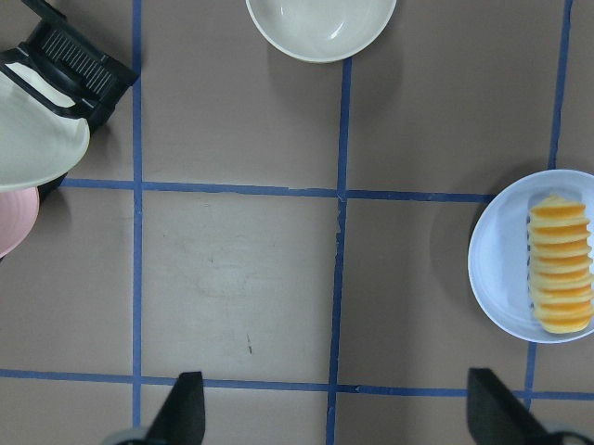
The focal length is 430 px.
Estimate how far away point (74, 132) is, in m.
0.47
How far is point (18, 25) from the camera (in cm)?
48.7
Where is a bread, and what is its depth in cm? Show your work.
Pixel: (560, 277)
Edges: (559, 196), (562, 333)
Span in the image = √((562 - 559)² + (333 - 196)²) = 137 px
Physical span ≈ 15.4 cm
Depth = focal length × physical span / span in the image = 430 × 15.4 / 137 = 48.3 cm
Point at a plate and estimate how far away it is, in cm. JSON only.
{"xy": [497, 250], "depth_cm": 50.9}
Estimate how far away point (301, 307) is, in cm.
51.9
